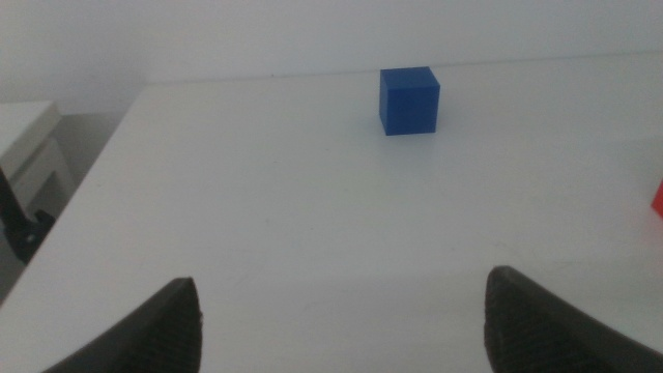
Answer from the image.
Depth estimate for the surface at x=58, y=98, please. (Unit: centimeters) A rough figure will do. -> 61 centimetres
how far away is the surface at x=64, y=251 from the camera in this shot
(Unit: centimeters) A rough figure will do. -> 35 centimetres
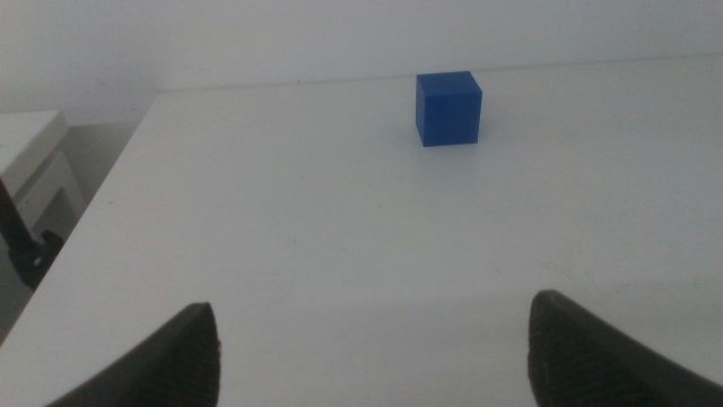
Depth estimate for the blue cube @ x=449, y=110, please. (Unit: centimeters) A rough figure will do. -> 44 centimetres
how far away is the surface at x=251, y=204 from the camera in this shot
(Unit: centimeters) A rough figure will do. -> 41 centimetres
